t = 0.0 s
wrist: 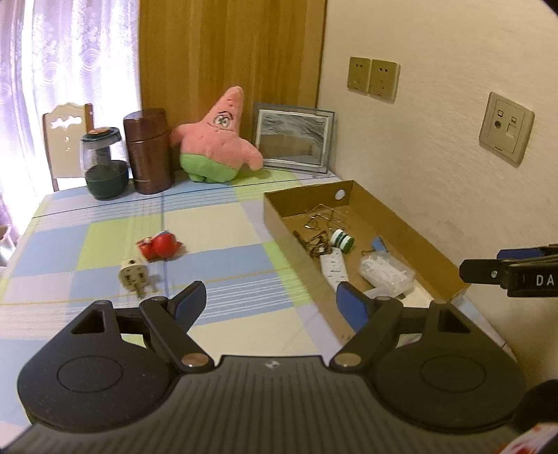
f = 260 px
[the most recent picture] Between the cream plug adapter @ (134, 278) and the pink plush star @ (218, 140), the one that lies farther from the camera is the pink plush star.
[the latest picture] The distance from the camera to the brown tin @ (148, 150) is 53cm.
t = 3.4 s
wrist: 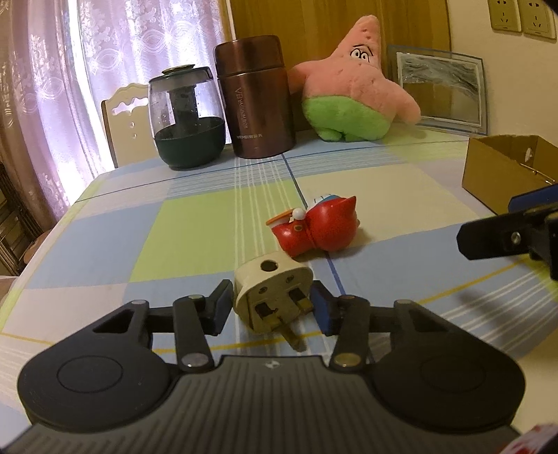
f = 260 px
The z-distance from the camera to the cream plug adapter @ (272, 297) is 14cm.
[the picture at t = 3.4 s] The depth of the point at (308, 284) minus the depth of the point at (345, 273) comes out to -4cm.
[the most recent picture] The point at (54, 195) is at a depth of 125cm.
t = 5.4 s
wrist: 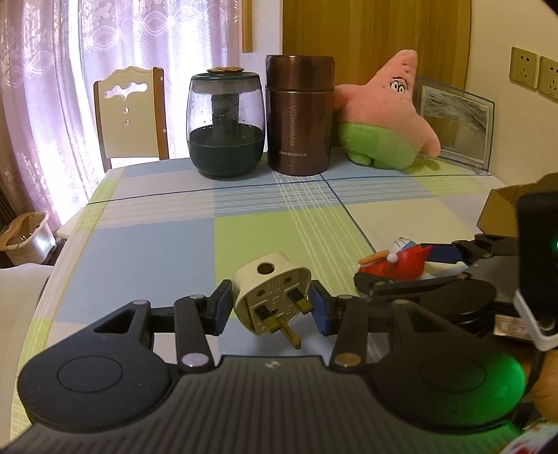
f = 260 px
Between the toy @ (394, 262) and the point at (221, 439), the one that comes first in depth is the point at (221, 439).
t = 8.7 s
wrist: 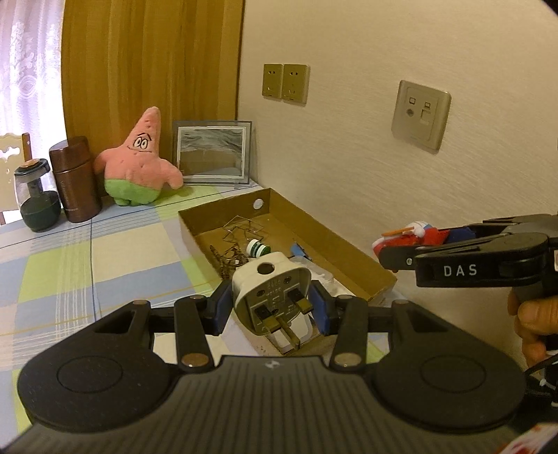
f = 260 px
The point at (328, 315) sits 10cm from the camera.
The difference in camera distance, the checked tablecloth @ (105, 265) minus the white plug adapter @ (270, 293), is 28cm.
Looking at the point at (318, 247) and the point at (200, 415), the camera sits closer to the point at (200, 415).
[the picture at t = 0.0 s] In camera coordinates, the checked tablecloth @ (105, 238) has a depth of 44cm.
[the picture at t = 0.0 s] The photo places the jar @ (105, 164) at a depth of 53cm.
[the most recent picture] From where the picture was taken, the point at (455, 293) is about 32cm away.
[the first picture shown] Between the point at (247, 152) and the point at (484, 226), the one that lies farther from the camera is the point at (247, 152).
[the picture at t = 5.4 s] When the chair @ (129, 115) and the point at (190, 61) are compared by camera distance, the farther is the point at (190, 61).
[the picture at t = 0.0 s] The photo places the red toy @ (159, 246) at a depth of 39cm.
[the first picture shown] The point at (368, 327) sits 8cm from the camera.
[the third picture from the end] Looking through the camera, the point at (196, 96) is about 38cm away.
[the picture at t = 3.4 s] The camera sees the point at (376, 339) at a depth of 13cm.
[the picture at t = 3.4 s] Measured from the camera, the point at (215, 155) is 41cm away.
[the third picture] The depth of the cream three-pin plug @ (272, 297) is 14cm.
